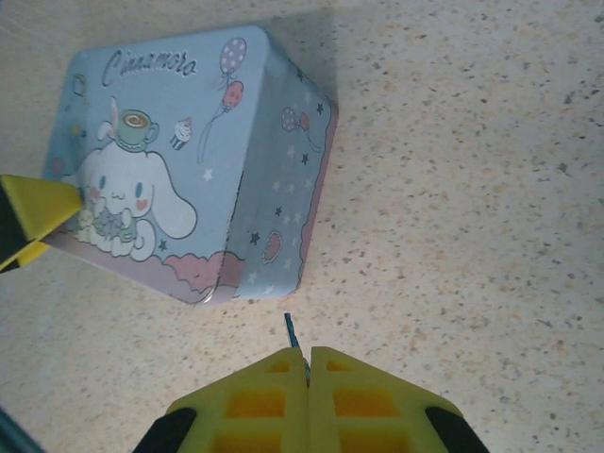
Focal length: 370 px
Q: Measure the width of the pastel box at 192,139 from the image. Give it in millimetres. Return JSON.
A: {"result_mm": 126}
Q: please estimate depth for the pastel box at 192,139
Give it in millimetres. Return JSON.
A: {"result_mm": 174}
